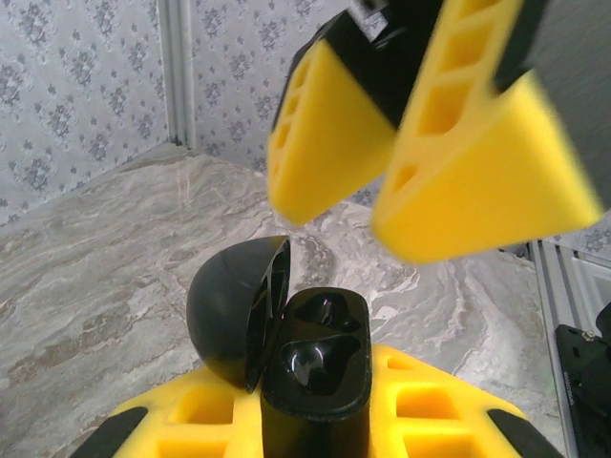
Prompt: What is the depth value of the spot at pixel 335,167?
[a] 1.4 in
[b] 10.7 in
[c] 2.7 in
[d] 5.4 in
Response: [d] 5.4 in

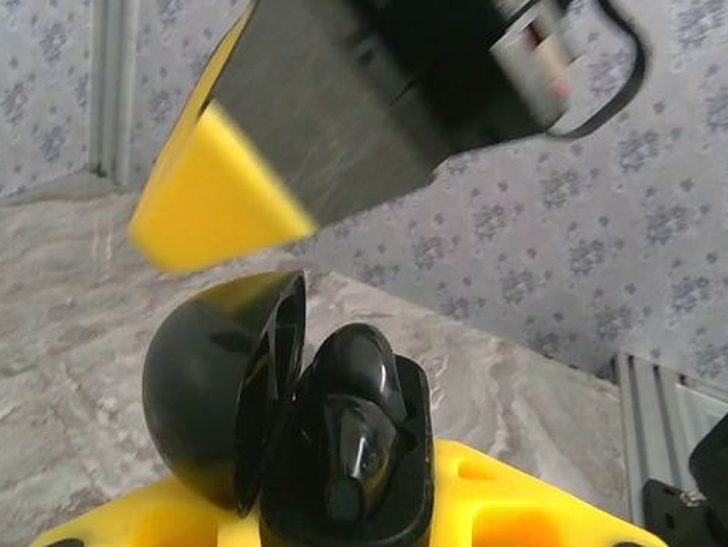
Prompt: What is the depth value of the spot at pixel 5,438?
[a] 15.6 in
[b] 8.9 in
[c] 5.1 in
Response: [a] 15.6 in

